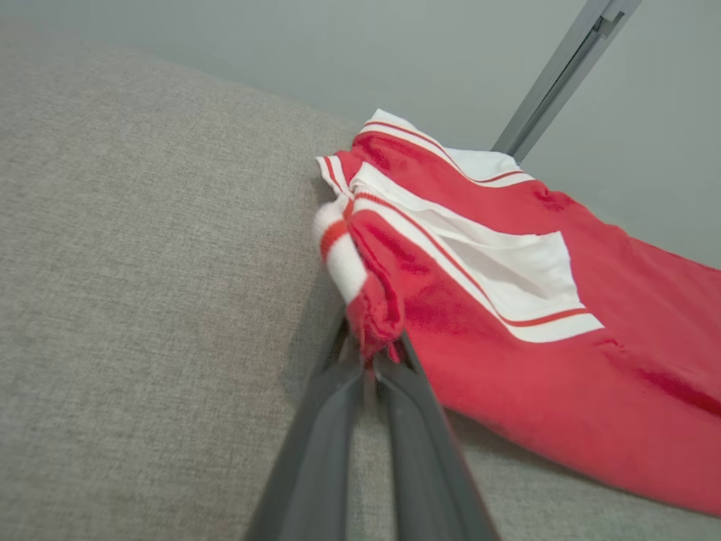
Q1. How far would I have to move to get from the spot at pixel [48, 473] to the spot at pixel [612, 280] in a straight line? Answer in metres. Digits only.
A1. 0.300

Q2. What depth would a depth sensor at the camera report for the spot at pixel [612, 280]? Answer in metres. Digits only.
A2. 0.247

Q3. Is the spot at pixel [290, 320] farther from the camera than the spot at pixel [567, 49]?
A3. no

Q4. what is distance of the spot at pixel [546, 36] to the camera
Answer in metres. Digits only.
A4. 0.513

